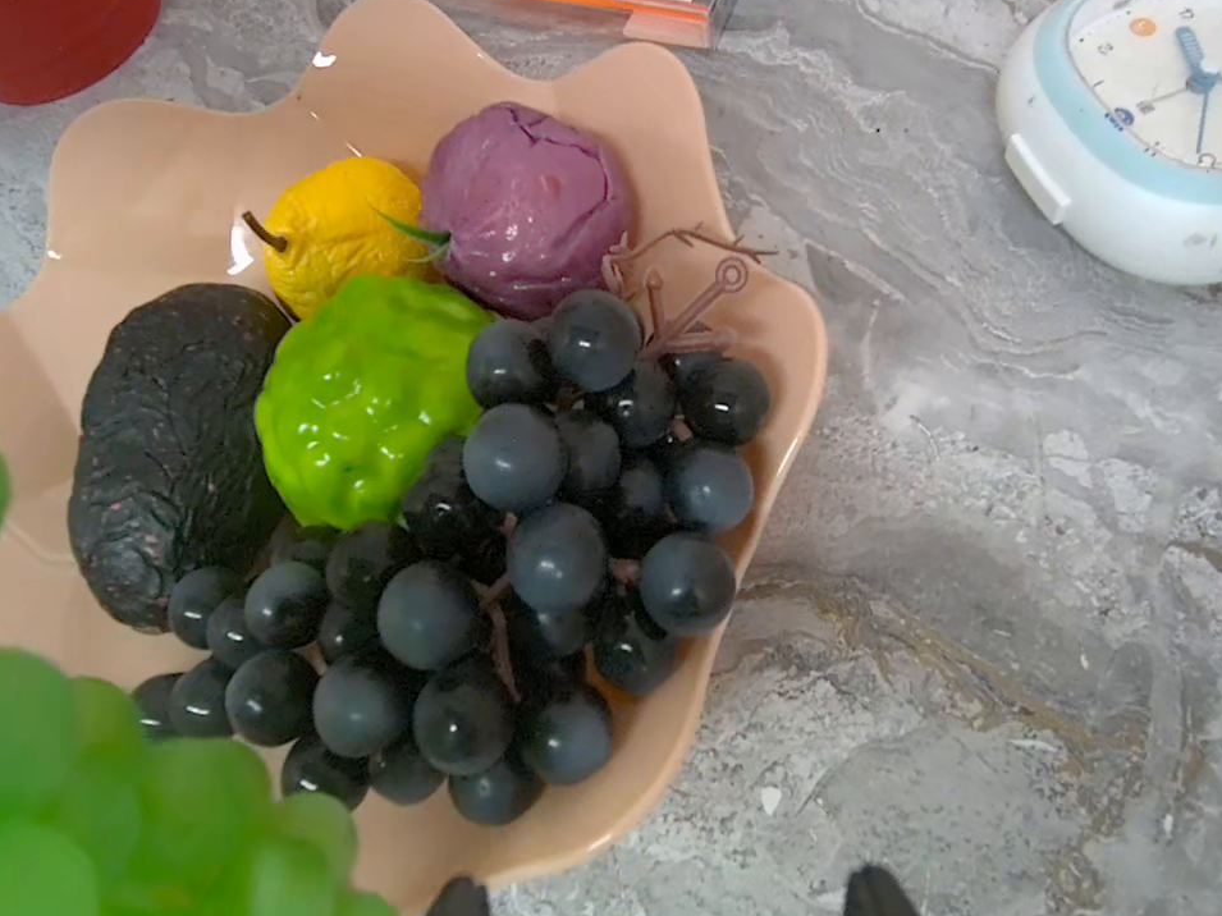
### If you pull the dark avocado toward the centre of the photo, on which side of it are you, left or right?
right

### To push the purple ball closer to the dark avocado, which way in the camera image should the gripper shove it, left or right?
left

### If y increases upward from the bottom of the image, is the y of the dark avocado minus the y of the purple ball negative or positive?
negative

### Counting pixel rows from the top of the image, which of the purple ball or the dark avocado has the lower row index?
the purple ball

